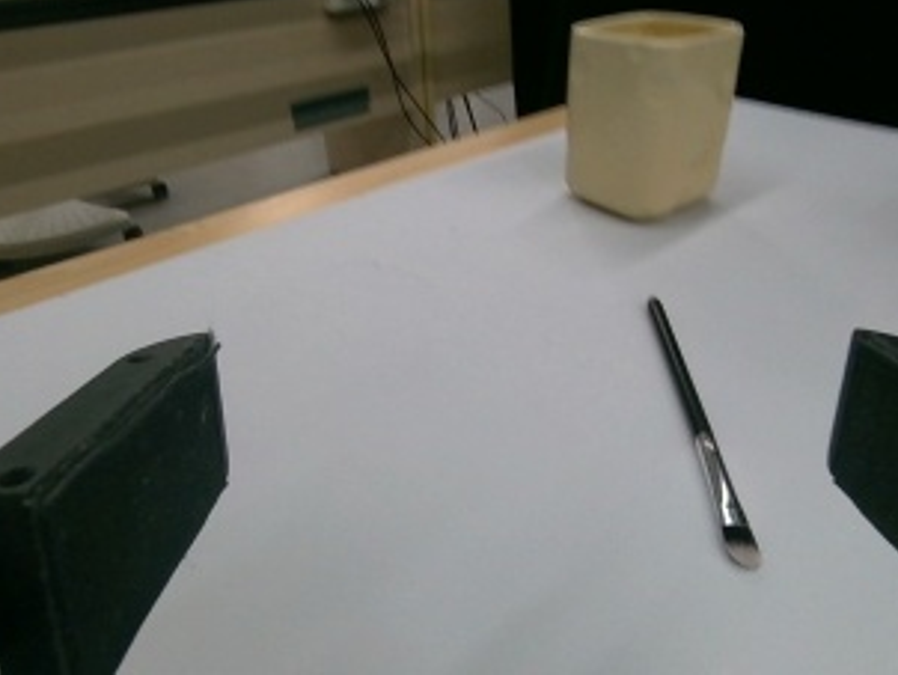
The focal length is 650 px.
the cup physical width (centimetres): 9.6
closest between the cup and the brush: brush
